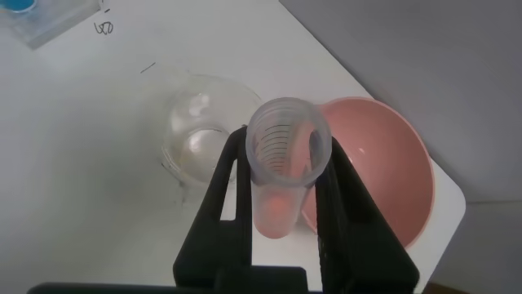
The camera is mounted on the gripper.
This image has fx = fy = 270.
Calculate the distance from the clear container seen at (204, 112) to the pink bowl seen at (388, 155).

~20.8 centimetres

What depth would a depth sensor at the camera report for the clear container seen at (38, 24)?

~25.3 centimetres

